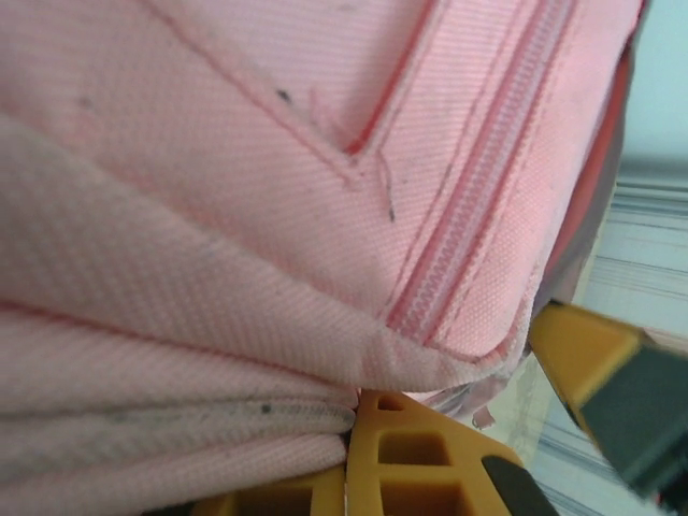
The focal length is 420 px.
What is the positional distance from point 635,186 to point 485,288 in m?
0.85

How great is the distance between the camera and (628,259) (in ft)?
2.38

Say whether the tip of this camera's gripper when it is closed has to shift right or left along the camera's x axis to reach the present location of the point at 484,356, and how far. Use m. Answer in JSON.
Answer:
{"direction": "right", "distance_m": 0.030}

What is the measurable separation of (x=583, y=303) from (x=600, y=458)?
250 millimetres

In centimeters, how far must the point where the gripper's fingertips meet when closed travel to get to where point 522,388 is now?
48.8

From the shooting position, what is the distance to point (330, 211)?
0.07 m

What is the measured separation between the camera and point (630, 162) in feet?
2.52

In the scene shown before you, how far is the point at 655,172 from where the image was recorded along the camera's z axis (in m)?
0.75

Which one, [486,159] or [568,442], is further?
[568,442]

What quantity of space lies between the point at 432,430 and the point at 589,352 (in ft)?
0.40

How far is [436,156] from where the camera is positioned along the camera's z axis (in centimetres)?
7.9

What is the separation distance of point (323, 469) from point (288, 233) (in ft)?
0.11

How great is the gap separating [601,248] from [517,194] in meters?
0.79

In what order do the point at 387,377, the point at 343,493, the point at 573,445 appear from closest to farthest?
the point at 343,493 → the point at 387,377 → the point at 573,445

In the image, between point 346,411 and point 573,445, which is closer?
point 346,411

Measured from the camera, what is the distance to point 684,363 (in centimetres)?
15.0

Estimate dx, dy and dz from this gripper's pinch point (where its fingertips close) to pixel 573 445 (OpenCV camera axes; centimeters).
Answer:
(37.6, 26.9, 58.4)

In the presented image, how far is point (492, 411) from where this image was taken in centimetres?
43.0

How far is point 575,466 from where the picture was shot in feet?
2.19

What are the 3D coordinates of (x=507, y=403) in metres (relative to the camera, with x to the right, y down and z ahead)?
(0.188, 0.163, 0.471)

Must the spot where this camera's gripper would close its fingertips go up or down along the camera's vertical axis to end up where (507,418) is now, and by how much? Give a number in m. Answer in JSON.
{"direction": "down", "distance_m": 0.151}

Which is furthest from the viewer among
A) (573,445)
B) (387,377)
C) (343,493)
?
(573,445)

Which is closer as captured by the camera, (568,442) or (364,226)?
(364,226)

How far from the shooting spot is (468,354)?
88mm

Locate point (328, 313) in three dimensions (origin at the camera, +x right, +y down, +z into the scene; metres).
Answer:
(-0.002, 0.009, 0.067)

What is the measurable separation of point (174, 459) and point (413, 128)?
6.2cm

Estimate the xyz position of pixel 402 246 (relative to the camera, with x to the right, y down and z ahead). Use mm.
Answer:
(11, -2, 77)
